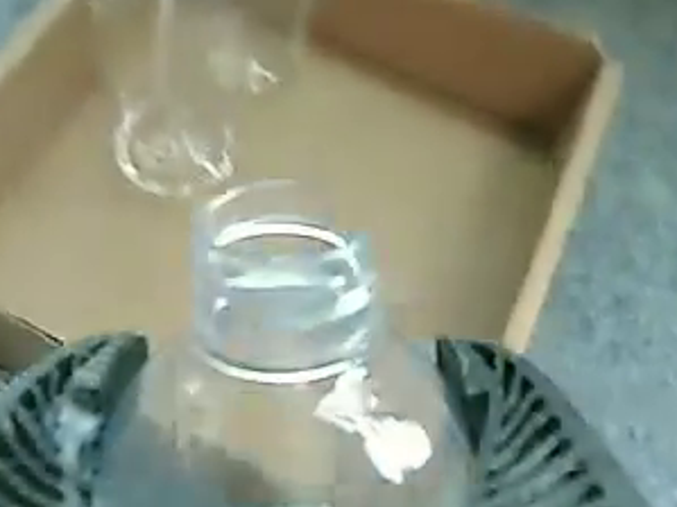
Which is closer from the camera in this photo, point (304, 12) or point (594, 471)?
point (594, 471)

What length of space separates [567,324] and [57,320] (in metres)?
0.141

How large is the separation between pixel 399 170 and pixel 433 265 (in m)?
0.034

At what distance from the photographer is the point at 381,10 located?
0.315 metres

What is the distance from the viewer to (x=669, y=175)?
328 mm

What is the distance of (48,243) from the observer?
0.283 m

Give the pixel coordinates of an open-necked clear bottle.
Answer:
(281,297)

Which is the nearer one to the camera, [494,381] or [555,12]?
[494,381]

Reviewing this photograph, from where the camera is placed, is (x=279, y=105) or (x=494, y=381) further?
(x=279, y=105)

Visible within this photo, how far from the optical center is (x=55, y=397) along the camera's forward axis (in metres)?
0.109

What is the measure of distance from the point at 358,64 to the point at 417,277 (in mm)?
81

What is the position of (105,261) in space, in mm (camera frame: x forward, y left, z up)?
(282, 64, -2)

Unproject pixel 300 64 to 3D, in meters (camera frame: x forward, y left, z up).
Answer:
(0.328, 0.013, 0.061)

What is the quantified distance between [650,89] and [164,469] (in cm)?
28.1

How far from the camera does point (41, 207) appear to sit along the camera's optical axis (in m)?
0.289

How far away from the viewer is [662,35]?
361 mm

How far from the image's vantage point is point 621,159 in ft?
1.080

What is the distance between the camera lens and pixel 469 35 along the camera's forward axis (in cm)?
30.9
